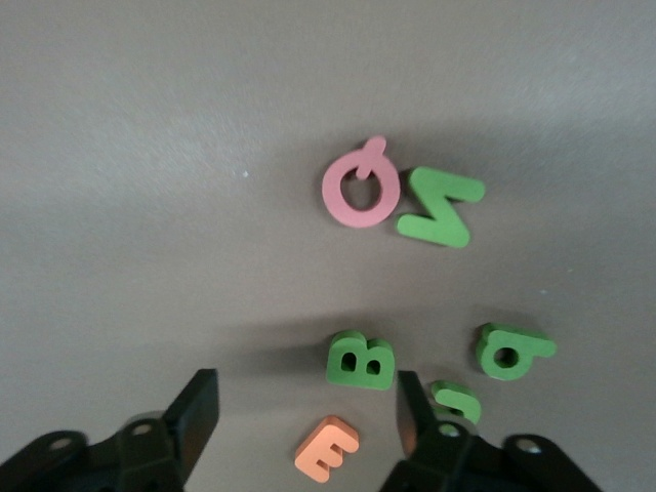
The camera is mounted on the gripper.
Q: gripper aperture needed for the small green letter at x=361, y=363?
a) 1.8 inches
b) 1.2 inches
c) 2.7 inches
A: b
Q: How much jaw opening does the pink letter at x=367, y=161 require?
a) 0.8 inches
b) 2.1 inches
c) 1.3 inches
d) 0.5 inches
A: c
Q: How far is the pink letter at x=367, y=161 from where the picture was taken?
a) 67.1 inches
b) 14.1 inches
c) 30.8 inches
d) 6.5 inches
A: d
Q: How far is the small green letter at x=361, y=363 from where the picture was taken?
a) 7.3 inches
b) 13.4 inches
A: a
